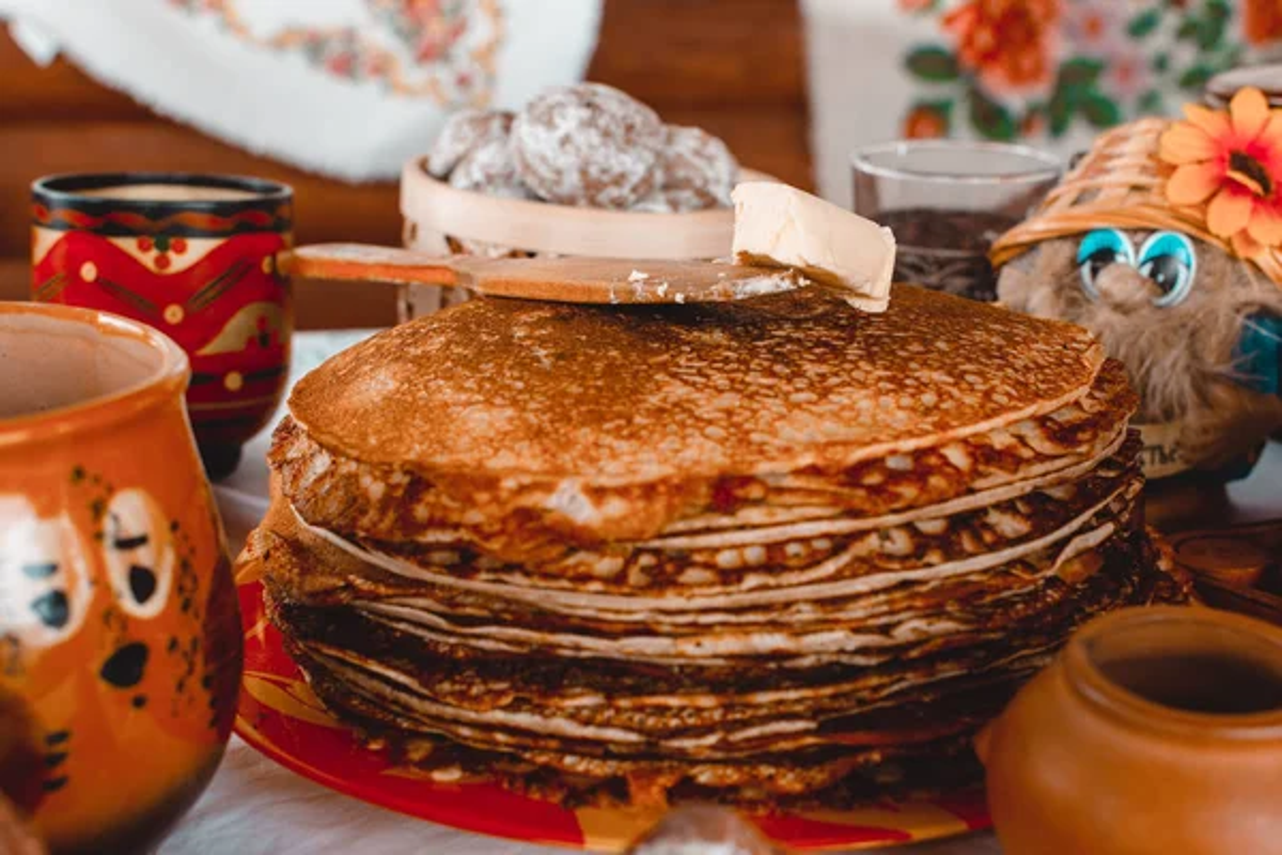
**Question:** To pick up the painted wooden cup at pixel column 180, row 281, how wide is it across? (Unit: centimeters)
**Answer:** about 6.8 cm

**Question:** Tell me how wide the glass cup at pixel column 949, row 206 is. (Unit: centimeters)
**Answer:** about 7.9 cm

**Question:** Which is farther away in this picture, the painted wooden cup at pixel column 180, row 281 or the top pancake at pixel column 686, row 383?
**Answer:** the painted wooden cup

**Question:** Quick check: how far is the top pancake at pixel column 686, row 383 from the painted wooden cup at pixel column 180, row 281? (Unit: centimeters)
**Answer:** about 24.7 cm

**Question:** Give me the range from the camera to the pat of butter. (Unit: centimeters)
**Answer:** about 52.9 cm

